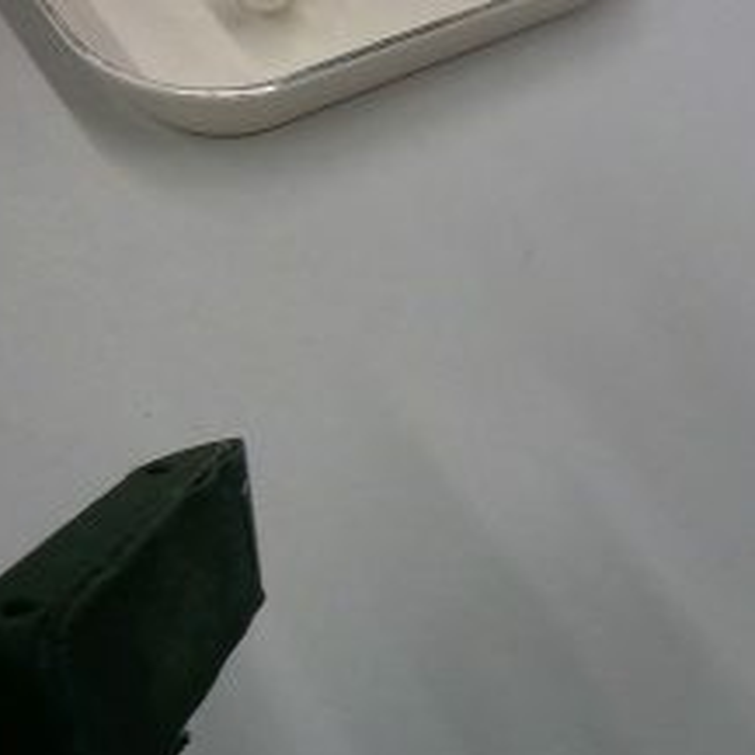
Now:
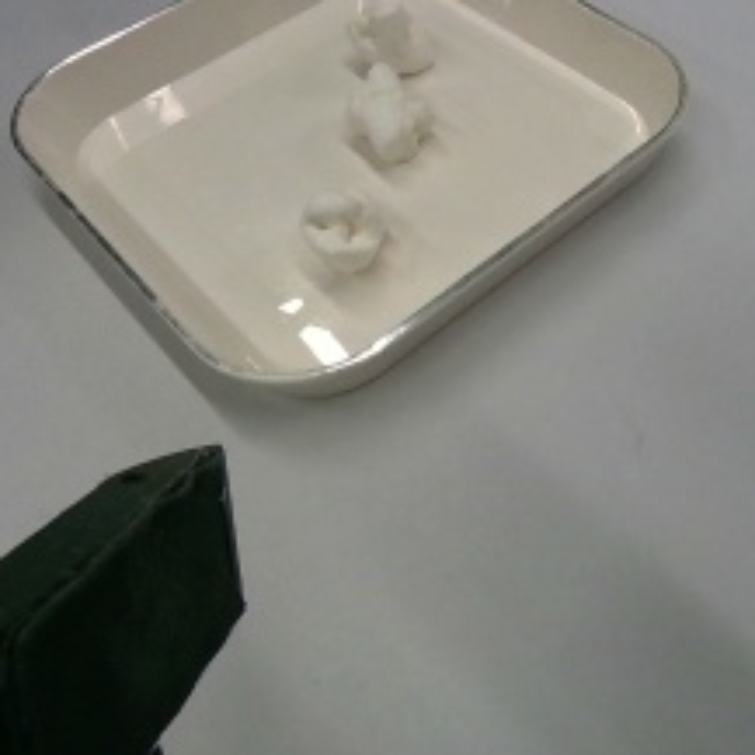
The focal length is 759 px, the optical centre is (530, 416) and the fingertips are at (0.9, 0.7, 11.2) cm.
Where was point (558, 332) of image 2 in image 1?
[466, 135]
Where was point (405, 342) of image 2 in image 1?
[302, 99]
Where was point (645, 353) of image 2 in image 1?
[549, 177]
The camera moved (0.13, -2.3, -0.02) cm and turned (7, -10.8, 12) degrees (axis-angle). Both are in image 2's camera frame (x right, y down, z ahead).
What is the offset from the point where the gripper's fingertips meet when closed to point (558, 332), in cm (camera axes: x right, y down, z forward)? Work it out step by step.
Same point in image 1: (466, 135)
Lens distortion: small
Without the rotation = (466, 135) rotated by (-7, 10.8, -12) degrees = (563, 241)
Shift in y = 241 - 332 = -91 px
Pixels from centre = 241 - 416 = -175 px
Depth = (focal length · move down - pixels from centre · move ahead) / shift = (759 · (-2.3) - (-175) · (-0.02)) / (-91) = (-1745.7 - 3.5) / (-91) = -1749.2 / (-91) = 19.2 cm
Right of the camera = (x - centre x) · depth / focal length = (558 - 530) · 19.2 / 759 = 0.7 cm
Down from the camera = (y - centre y) · depth / focal length = (332 - 416) · 19.2 / 759 = -2.1 cm
Offset = (right, down, depth) - fingertips = (0.7, -2.1, 19.2) - (0.9, 0.7, 11.2) = (-0.2, -2.8, 8.0) cm
Would the fingertips close on that exact spot? no
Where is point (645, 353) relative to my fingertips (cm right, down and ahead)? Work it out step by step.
Same point in image 1: (549, 177)
Lens distortion: small
Without the rotation = (549, 177) rotated by (-7, 10.8, -12) degrees = (650, 259)
Shift in y = 259 - 353 = -94 px
Pixels from centre = 259 - 416 = -157 px
Depth = (focal length · move down - pixels from centre · move ahead) / shift = (759 · (-2.3) - (-157) · (-0.02)) / (-94) = (-1745.7 - 3.14) / (-94) = -1748.84 / (-94) = 18.6 cm
Right of the camera = (x - centre x) · depth / focal length = (645 - 530) · 18.6 / 759 = 2.8 cm
Down from the camera = (y - centre y) · depth / focal length = (353 - 416) · 18.6 / 759 = -1.5 cm
Offset = (right, down, depth) - fingertips = (2.8, -1.5, 18.6) - (0.9, 0.7, 11.2) = (1.9, -2.2, 7.4) cm
Would the fingertips close on that exact spot? no
